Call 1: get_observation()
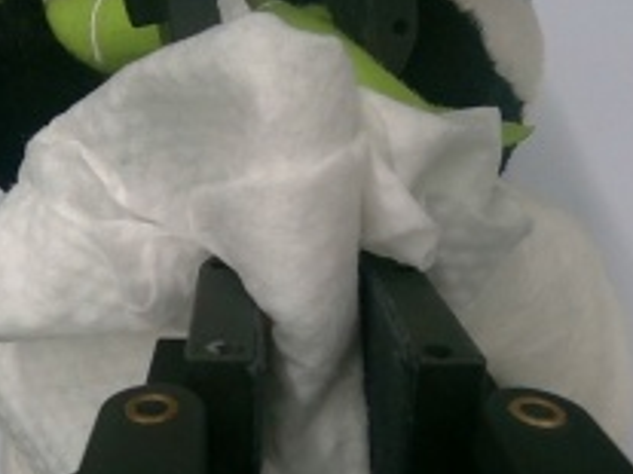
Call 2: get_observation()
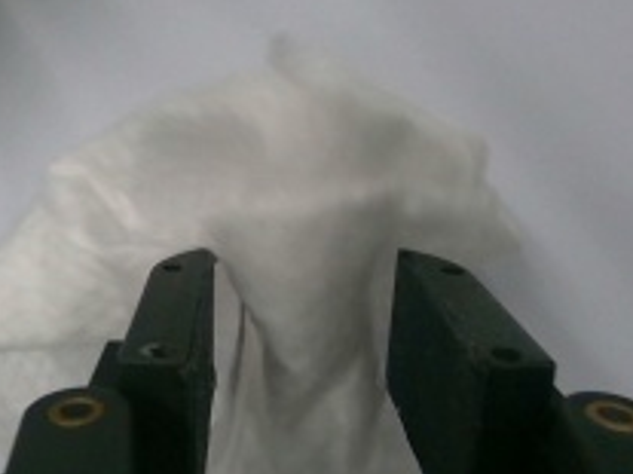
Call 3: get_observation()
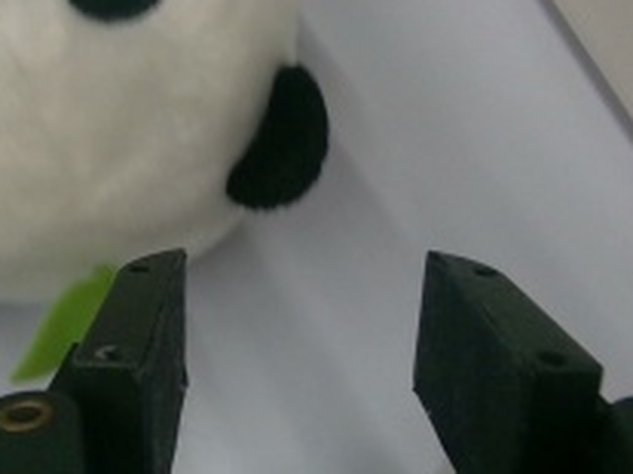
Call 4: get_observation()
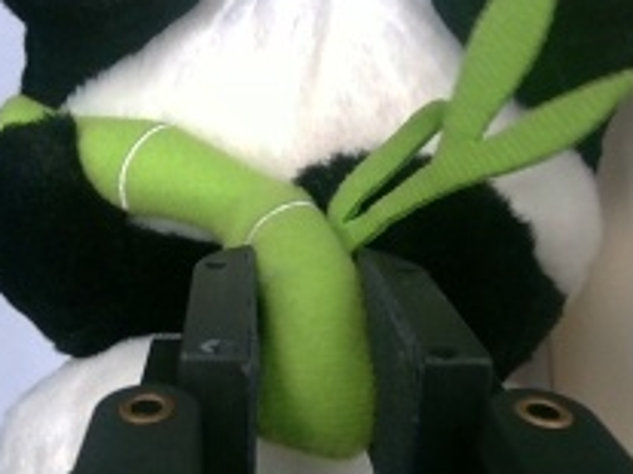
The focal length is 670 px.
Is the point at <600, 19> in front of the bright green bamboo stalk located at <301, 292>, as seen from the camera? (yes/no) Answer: no
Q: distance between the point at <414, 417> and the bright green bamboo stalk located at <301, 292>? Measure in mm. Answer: 26 millimetres
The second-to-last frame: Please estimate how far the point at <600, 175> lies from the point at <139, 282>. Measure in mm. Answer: 179 millimetres
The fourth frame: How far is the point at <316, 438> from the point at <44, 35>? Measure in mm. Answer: 113 millimetres
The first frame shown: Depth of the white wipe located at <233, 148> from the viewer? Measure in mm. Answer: 73 millimetres
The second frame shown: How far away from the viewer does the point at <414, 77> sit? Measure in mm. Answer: 159 millimetres
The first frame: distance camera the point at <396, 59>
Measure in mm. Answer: 116 millimetres
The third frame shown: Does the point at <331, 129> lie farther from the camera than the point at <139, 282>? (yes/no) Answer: yes
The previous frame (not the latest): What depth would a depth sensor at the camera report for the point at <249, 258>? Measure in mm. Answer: 212 millimetres
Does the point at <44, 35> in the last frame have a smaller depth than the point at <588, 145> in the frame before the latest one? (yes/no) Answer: yes
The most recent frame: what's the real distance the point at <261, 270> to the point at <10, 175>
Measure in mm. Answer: 66 millimetres
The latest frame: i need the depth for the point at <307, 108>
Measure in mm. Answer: 139 millimetres
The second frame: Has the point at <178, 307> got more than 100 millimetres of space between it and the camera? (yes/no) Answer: no
